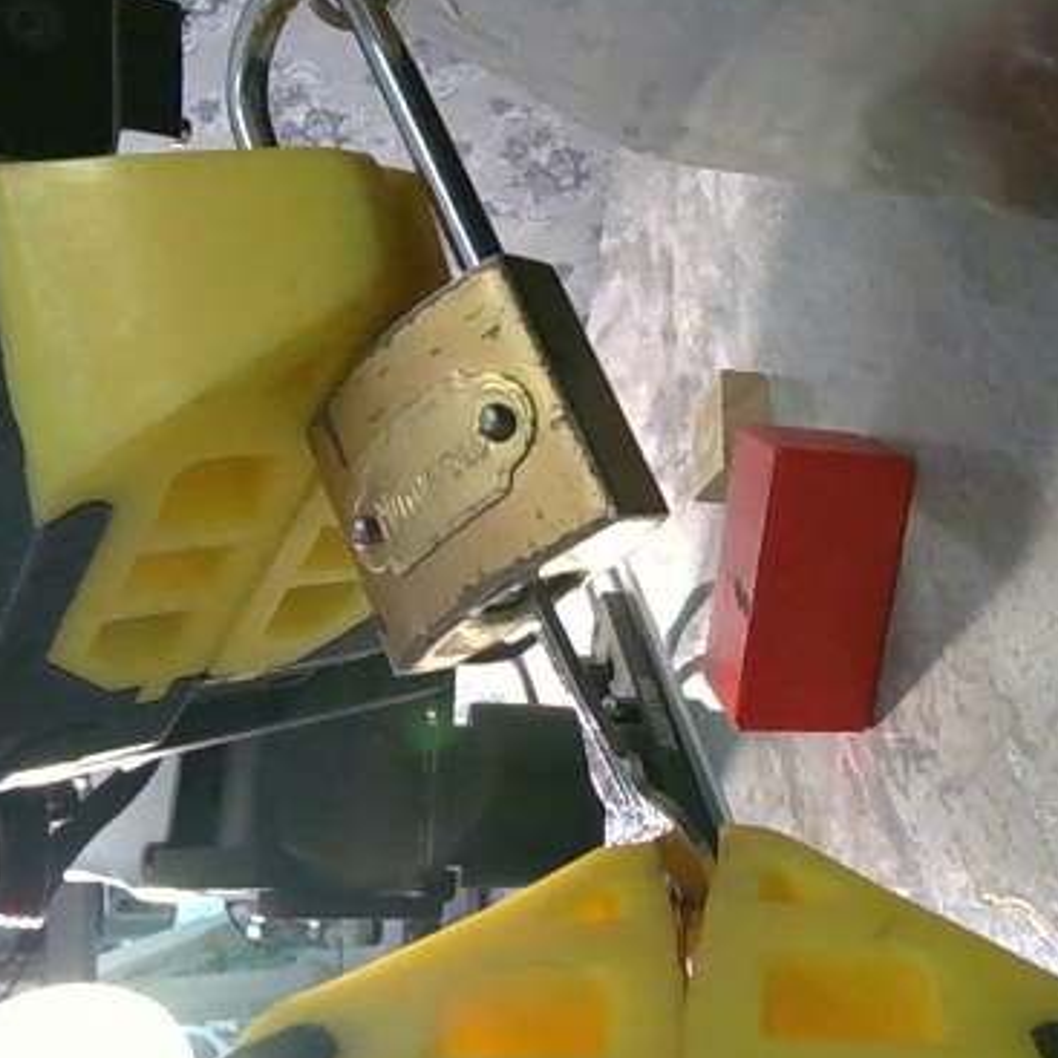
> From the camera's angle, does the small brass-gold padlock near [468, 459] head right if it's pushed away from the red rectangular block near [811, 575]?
no
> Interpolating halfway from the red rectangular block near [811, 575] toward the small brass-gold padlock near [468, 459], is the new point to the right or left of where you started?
left
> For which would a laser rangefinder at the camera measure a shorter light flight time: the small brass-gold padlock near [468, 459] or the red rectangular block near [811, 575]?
the small brass-gold padlock
